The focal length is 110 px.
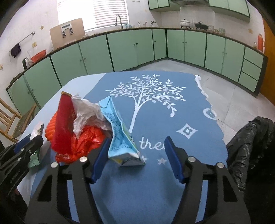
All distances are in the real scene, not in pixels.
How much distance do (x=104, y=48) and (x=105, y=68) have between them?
334 mm

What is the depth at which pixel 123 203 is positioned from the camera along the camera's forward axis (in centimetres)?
9.1

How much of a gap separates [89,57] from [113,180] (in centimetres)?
157.1

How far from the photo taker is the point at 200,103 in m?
0.197

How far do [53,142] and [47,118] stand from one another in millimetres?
211

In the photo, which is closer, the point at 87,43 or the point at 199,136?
the point at 199,136

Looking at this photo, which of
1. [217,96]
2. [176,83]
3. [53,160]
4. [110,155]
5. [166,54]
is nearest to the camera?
[110,155]

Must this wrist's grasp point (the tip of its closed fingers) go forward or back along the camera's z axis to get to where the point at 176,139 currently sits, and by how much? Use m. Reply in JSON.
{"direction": "forward", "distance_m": 0.019}

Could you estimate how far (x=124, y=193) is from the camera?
0.330 feet

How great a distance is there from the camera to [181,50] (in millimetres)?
1757

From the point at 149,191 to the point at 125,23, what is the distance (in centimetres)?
248.4

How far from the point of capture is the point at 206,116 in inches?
6.55

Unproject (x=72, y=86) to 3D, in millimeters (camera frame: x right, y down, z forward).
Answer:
(-277, -112, 372)

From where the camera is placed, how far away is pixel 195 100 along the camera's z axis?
0.686 ft

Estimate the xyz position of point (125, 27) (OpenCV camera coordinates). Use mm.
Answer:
(-259, -1776, 1664)

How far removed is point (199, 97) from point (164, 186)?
0.670ft

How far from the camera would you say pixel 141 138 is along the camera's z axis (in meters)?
0.160

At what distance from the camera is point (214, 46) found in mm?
1144

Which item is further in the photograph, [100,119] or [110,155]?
[100,119]

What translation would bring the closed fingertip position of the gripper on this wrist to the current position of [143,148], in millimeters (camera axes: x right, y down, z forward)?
(7, 15, 19)

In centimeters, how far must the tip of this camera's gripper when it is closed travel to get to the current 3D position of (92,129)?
6.3

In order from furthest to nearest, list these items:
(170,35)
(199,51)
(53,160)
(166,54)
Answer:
(166,54), (170,35), (199,51), (53,160)

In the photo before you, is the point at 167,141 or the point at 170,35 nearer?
the point at 167,141

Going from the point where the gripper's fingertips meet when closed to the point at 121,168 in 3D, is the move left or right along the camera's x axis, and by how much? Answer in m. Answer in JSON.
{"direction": "left", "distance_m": 0.024}

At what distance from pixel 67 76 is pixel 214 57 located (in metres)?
2.354

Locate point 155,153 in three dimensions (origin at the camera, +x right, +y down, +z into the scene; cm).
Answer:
(2.5, 5.6, 13.9)

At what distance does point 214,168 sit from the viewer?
2.33 inches
